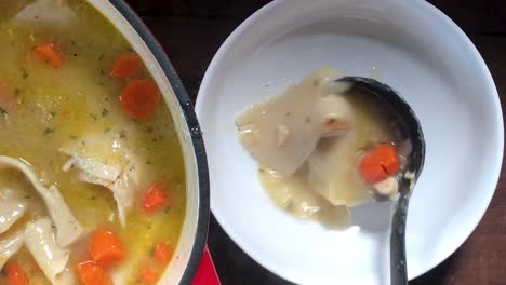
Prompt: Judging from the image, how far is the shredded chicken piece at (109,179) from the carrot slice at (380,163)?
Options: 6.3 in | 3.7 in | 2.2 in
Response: 6.3 in

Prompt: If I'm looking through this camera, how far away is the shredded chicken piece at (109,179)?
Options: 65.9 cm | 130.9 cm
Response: 65.9 cm

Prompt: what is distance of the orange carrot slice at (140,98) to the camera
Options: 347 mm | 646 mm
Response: 646 mm

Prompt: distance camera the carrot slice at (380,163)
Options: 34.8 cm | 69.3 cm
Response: 69.3 cm

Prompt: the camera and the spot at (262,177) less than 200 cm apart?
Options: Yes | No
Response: Yes

